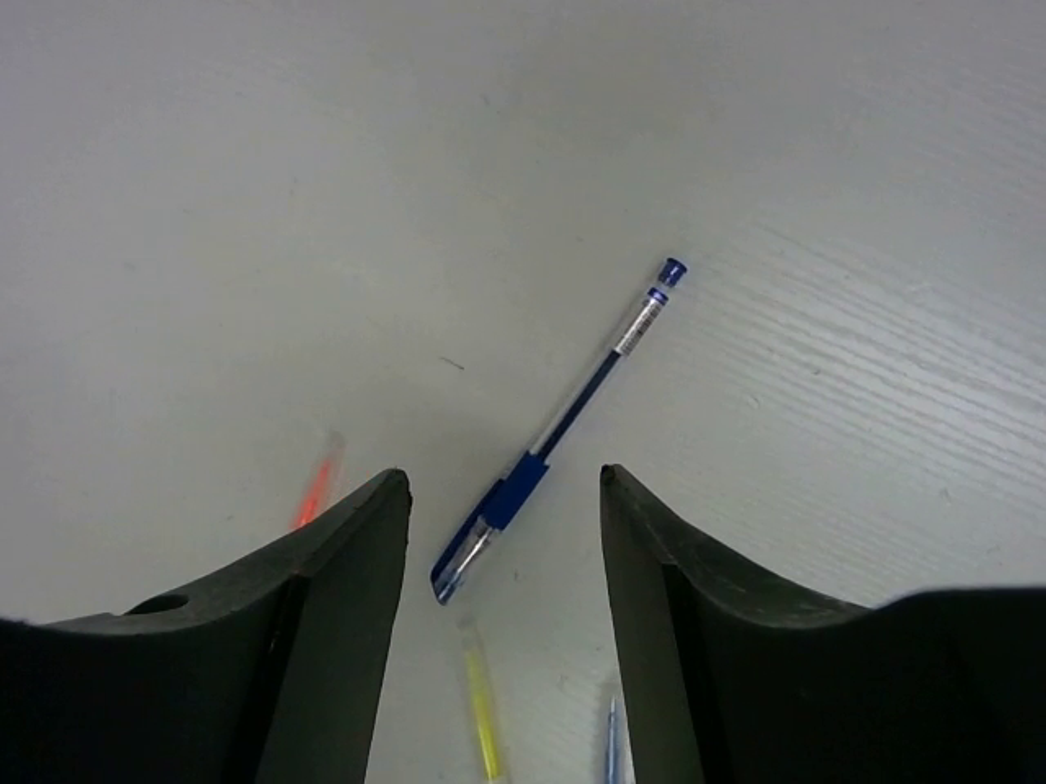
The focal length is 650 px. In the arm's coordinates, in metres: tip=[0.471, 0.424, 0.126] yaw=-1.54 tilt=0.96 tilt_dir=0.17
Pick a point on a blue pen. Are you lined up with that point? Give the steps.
Blue pen: at (571, 410)
Spot straight below the gripper: (560, 466)
Error right in the image ≈ 0.005 m
Error up in the image ≈ 0.019 m
Image right, in the arm's axes = (cos(yaw), sin(yaw)) = (cos(-1.54), sin(-1.54)) = (0.031, -1.000)
Image up, in the arm's axes = (-sin(yaw), cos(yaw)) = (1.000, 0.031)
Move = error right × image right + error up × image up = 0.005 × (0.031, -1.000) + 0.019 × (1.000, 0.031) = (0.019, -0.004) m
Goal = tip + move = (0.471, 0.424) + (0.019, -0.004) = (0.490, 0.420) m
Length of the move = √(0.019² + (-0.004)²) = 0.019 m
Lined up (within 0.02 m)? 0.019 < 0.02, so yes
